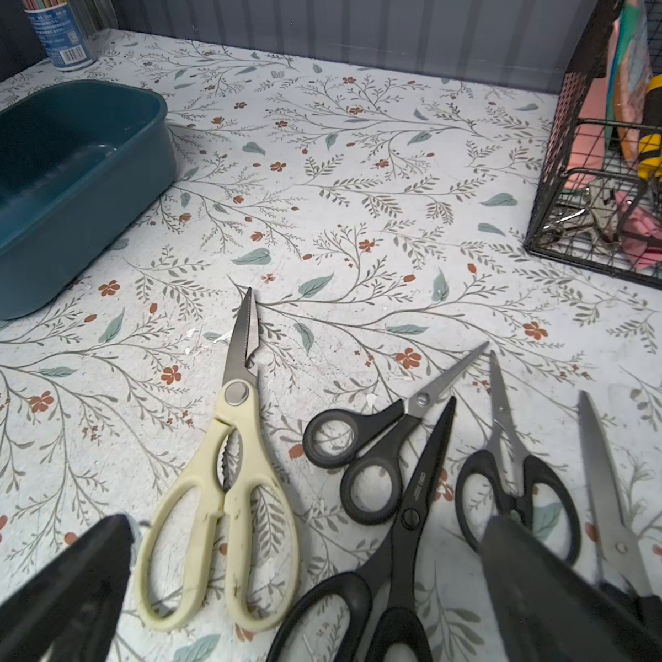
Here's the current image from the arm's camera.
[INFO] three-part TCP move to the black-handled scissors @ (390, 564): 1.5 in to the right, 3.7 in down, 2.1 in forward.
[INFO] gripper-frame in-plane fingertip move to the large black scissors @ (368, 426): 1.3 in to the right, 2.4 in down.
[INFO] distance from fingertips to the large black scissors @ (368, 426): 5.1 in.
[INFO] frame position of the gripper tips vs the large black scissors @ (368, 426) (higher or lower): Lower.
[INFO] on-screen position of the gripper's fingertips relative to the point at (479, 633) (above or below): Above.
